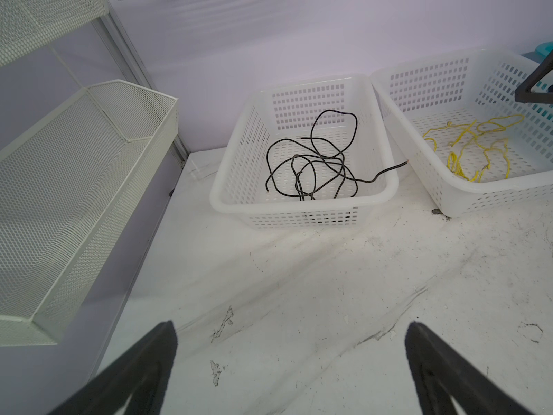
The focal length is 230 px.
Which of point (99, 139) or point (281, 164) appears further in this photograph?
point (281, 164)

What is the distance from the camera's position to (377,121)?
367 mm

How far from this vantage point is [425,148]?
0.309 m

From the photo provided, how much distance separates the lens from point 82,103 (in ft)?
1.235

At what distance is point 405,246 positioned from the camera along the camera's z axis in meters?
0.341

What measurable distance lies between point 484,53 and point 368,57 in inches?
9.09

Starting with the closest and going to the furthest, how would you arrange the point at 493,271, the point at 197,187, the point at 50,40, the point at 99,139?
the point at 50,40 → the point at 493,271 → the point at 99,139 → the point at 197,187

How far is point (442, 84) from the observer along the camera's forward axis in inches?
19.02

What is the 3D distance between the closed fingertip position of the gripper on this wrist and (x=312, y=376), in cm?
22.8

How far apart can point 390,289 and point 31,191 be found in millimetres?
465

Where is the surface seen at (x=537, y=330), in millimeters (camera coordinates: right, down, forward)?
(295, 129, 245)

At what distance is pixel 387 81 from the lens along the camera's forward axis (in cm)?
48.2

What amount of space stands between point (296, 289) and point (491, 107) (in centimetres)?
52.1

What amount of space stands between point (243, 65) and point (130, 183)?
36.4 cm

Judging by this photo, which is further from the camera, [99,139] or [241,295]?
[99,139]

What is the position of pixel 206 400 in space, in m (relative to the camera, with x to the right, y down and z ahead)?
(-0.082, 0.215, 0.287)

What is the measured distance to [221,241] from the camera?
429mm

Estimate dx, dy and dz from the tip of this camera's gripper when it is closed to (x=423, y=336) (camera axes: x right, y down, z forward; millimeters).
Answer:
(48, -6, -13)

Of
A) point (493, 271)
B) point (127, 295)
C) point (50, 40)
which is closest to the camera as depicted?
point (50, 40)

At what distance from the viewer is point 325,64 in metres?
0.498

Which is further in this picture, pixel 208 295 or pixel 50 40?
pixel 208 295

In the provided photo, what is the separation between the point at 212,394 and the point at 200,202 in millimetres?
318

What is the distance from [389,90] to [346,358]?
490 millimetres

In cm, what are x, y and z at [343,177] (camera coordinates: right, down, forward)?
(13.1, -5.5, 44.8)

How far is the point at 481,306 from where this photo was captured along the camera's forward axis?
0.892 ft

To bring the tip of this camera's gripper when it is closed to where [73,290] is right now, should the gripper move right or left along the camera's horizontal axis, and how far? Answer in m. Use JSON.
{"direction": "left", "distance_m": 0.186}

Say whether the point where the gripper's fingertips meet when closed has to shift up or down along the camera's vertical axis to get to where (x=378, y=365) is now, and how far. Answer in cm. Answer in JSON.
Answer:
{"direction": "down", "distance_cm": 12.0}
